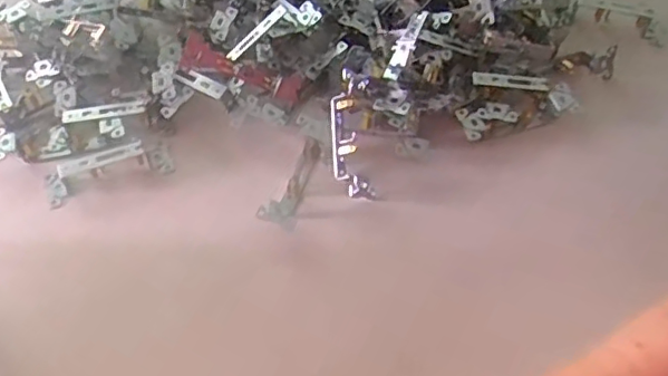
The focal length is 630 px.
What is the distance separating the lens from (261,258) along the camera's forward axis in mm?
502

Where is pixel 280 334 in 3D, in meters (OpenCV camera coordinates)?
(-0.041, 0.111, 0.481)

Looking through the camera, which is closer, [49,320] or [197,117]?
[49,320]

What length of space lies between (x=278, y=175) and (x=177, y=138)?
9.5cm

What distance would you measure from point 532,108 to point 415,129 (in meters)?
0.119

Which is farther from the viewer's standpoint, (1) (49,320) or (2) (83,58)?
(2) (83,58)

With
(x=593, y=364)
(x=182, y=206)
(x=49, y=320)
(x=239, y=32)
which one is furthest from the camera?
(x=239, y=32)

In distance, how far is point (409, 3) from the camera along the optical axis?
56.9cm

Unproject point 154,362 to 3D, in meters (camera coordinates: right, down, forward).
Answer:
(-0.131, 0.127, 0.456)

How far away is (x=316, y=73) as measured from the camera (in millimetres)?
571

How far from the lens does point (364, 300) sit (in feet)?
1.640

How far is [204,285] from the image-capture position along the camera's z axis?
49.1 centimetres

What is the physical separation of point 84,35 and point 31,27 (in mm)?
54

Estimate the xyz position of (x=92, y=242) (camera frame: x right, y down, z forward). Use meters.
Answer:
(-0.192, 0.043, 0.494)

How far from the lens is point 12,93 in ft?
1.895

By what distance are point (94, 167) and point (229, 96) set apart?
127 millimetres

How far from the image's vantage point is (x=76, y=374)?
437 millimetres

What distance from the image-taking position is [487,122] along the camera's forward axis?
0.555 metres

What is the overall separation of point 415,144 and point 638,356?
0.232m

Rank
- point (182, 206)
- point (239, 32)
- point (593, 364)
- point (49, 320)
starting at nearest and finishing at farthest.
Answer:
point (593, 364) < point (49, 320) < point (182, 206) < point (239, 32)

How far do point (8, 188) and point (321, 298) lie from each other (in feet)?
0.908

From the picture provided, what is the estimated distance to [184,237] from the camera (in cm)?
50.8

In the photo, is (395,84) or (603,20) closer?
(395,84)
